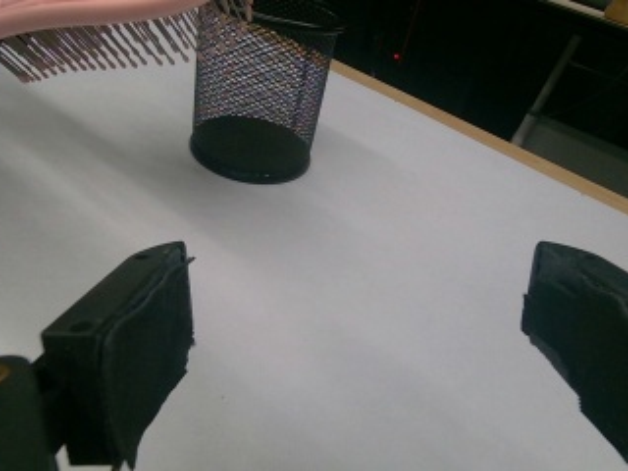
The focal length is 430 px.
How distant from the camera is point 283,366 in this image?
176 millimetres

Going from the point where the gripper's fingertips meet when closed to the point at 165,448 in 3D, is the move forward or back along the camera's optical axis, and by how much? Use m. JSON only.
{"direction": "forward", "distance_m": 0.030}

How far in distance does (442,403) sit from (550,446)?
0.154ft

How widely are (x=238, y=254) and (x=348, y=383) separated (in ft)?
0.283

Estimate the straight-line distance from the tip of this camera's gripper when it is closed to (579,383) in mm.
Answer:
56

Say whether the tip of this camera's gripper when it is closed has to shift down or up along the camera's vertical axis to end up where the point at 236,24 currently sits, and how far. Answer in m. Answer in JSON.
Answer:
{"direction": "up", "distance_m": 0.113}

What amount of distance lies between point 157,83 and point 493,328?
0.315 meters

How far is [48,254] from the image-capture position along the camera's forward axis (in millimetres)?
193

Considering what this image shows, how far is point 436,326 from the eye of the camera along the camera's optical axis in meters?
0.210

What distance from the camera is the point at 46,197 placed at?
0.726ft

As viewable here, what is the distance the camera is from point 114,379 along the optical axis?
0.062m

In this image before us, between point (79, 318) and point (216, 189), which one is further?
point (216, 189)

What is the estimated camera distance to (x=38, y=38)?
0.565ft

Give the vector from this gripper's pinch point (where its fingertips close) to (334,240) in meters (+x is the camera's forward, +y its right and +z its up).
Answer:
(0.134, 0.001, 0.004)

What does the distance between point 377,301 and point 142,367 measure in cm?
15.7

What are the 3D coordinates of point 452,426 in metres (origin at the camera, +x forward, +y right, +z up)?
(0.171, 0.056, -0.077)

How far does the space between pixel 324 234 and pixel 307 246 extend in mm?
17

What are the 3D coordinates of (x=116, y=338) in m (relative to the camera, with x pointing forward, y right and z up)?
(0.062, -0.029, -0.015)

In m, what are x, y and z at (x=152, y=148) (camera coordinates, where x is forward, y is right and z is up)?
(0.279, -0.105, 0.057)

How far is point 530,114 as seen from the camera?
1529mm

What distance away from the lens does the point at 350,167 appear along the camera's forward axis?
31.7 cm

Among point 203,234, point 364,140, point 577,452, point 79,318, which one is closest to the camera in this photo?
point 79,318

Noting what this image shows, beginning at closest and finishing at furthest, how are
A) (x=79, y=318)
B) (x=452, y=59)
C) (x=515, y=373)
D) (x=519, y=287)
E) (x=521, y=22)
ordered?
(x=79, y=318)
(x=515, y=373)
(x=519, y=287)
(x=521, y=22)
(x=452, y=59)

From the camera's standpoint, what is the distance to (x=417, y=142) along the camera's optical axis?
0.380 m

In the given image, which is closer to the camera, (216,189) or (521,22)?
(216,189)
